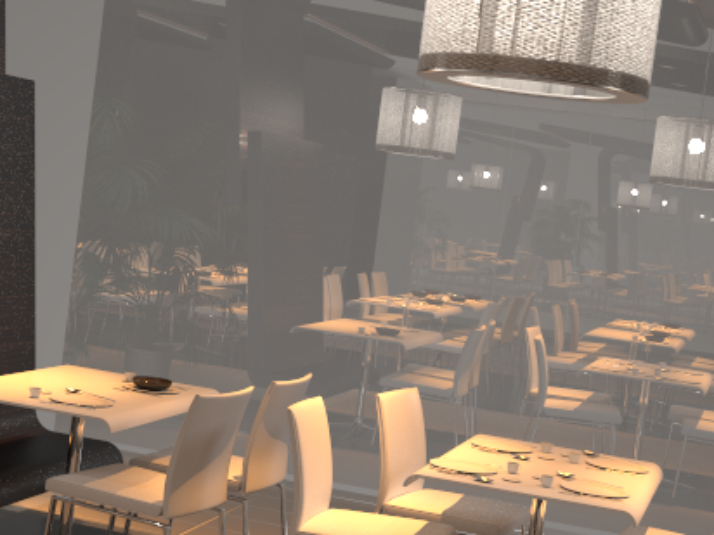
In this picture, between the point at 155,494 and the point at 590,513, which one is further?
the point at 590,513

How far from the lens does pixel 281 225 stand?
27.3 ft

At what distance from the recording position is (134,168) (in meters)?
8.55

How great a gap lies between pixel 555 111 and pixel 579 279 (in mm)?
876

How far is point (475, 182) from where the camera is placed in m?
8.03

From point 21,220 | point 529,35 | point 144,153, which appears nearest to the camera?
point 529,35

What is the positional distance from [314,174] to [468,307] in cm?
111

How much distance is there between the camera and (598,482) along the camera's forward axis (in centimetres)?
549

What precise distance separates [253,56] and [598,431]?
273cm

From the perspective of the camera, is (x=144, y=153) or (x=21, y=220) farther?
(x=144, y=153)

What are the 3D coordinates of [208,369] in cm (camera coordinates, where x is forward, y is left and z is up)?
(845, 82, -56)

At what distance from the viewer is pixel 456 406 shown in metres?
8.08

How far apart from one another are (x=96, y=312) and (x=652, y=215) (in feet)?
10.3

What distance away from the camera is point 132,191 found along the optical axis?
8.55 meters

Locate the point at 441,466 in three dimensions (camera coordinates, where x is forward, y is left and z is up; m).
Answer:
(5.38, -0.29, -0.70)

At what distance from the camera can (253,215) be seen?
27.5ft

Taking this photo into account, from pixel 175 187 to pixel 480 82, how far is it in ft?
14.0

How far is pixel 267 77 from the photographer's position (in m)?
8.34

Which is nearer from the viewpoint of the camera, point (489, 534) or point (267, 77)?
point (489, 534)

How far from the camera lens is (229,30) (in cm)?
839

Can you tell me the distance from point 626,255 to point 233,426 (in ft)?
9.43

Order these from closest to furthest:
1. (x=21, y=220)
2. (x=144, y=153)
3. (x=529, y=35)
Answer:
(x=529, y=35)
(x=21, y=220)
(x=144, y=153)

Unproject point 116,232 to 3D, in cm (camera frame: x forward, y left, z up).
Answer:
(859, 135, 20)
